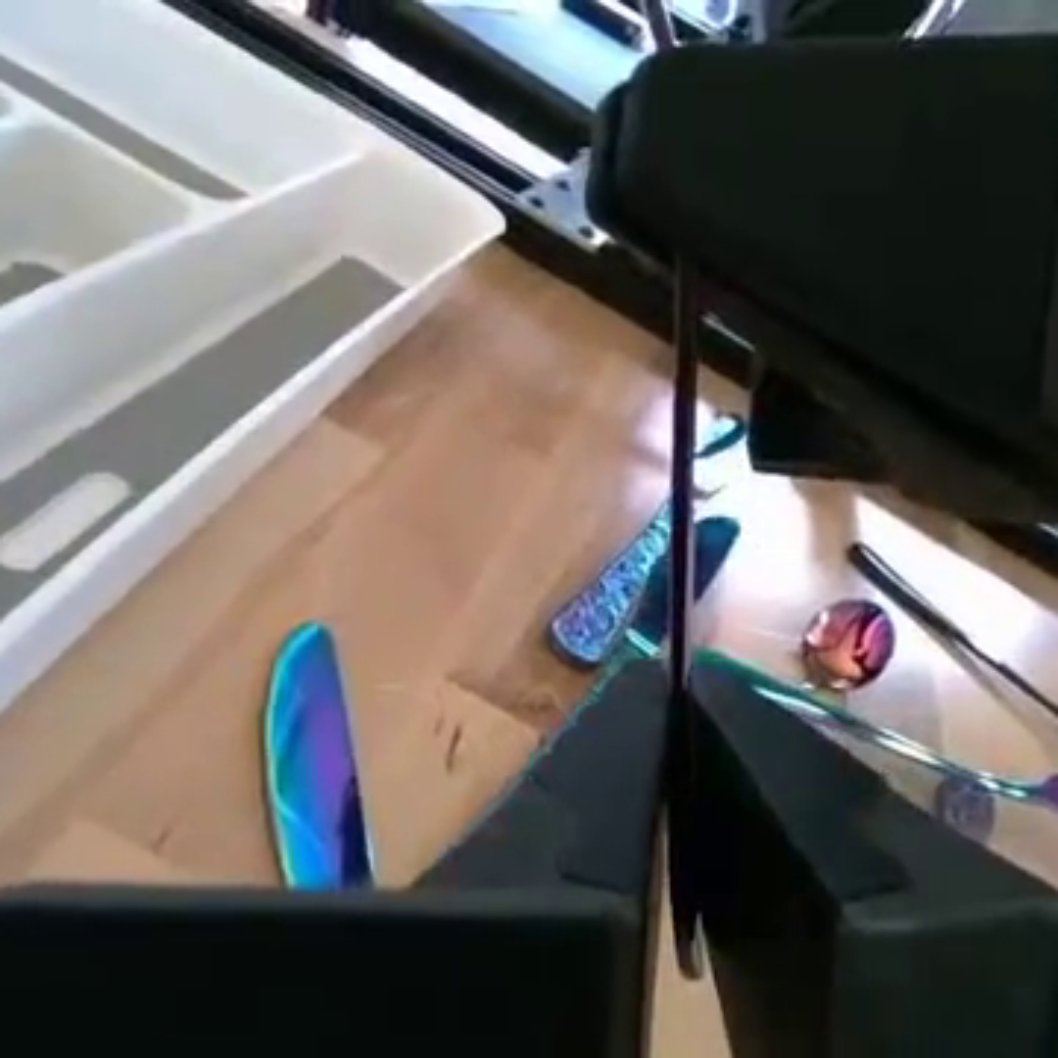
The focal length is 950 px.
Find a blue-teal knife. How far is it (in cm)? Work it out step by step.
Pixel: (310, 771)
Opposite edges: (265, 763), (355, 751)
Span in the image = √((355 − 265)² + (763 − 751)²) = 91 px
Physical span ≈ 2.0 cm
Depth = focal length × physical span ÷ span in the image = 950 × 2.0 ÷ 91 = 20.9 cm
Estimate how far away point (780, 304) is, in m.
0.085
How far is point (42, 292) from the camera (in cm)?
22.1
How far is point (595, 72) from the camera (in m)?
1.002
